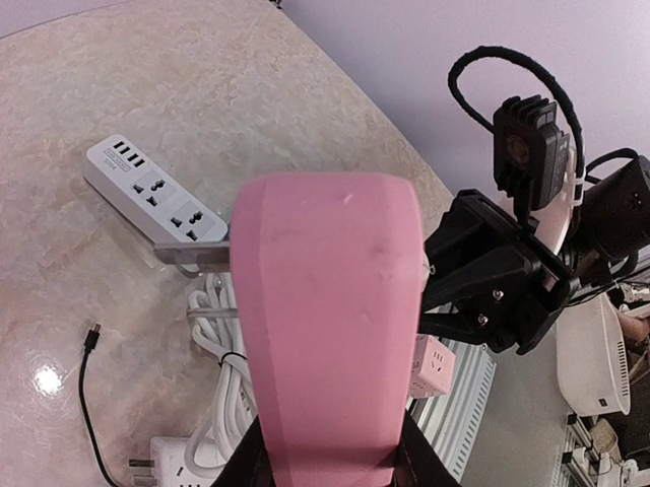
As for the spot at (x=240, y=63) and the spot at (x=417, y=100), the farther away is the spot at (x=417, y=100).
The vector from the spot at (x=240, y=63) to the spot at (x=87, y=289) has a length of 16 inches.
The range from the camera to the spot at (x=360, y=444) is 3 inches.
Of the spot at (x=229, y=209) and the spot at (x=87, y=289), the camera is closer to the spot at (x=87, y=289).
